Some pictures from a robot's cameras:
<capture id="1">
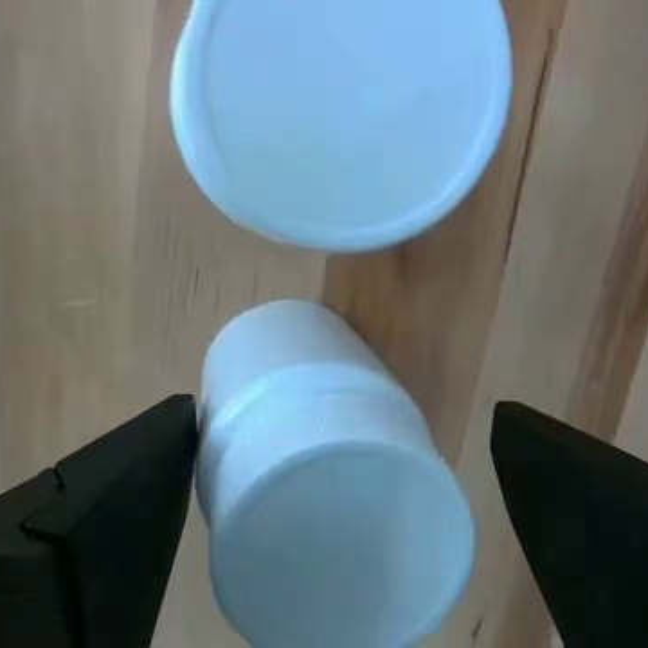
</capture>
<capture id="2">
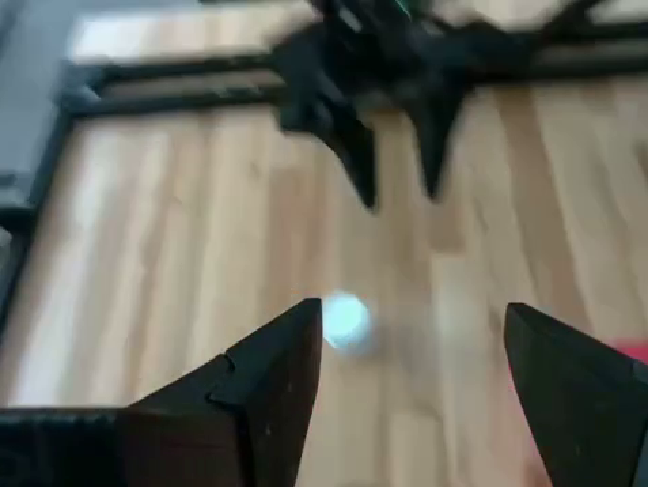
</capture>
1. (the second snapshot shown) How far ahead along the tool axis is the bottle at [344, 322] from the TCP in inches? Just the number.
7.6
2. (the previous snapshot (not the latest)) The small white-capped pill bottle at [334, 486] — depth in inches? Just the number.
2.9
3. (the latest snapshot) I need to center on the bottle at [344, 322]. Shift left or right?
left
